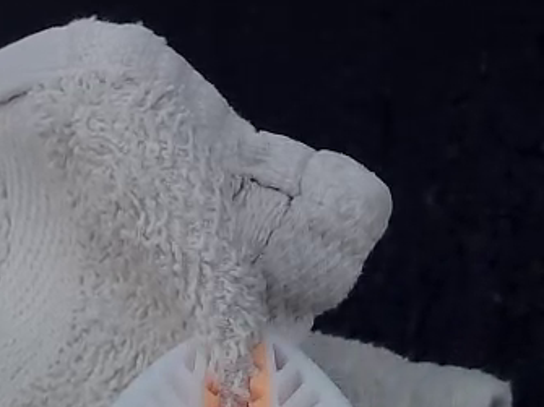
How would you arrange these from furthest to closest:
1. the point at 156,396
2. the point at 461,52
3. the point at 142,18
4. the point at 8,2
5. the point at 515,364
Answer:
1. the point at 8,2
2. the point at 142,18
3. the point at 461,52
4. the point at 515,364
5. the point at 156,396

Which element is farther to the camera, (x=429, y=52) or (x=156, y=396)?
(x=429, y=52)

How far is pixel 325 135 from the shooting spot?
0.742 feet

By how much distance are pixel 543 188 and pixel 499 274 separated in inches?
0.96

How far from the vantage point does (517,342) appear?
18.0cm

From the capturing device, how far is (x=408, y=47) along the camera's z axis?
9.23 inches

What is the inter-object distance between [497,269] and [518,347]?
0.064ft

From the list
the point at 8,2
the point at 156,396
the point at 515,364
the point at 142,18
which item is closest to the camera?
the point at 156,396

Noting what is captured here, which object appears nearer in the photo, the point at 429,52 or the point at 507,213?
the point at 507,213

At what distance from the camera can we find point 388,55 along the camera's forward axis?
0.235 meters

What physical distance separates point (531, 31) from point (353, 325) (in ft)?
0.307

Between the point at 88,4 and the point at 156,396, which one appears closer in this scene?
the point at 156,396

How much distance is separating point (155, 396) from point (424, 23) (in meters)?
0.157

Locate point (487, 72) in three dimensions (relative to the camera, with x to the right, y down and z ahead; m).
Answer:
(0.055, -0.033, 0.222)

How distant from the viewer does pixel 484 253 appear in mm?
194

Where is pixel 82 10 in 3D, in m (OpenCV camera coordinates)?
(-0.062, -0.064, 0.287)

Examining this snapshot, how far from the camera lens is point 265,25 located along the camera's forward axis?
25.5cm

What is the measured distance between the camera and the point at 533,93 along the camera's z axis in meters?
0.214

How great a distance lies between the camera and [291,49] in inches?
9.71

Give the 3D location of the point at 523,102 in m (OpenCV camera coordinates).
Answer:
(0.063, -0.025, 0.213)

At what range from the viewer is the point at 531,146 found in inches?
8.09

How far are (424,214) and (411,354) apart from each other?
3.5cm

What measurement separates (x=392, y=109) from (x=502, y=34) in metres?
0.038
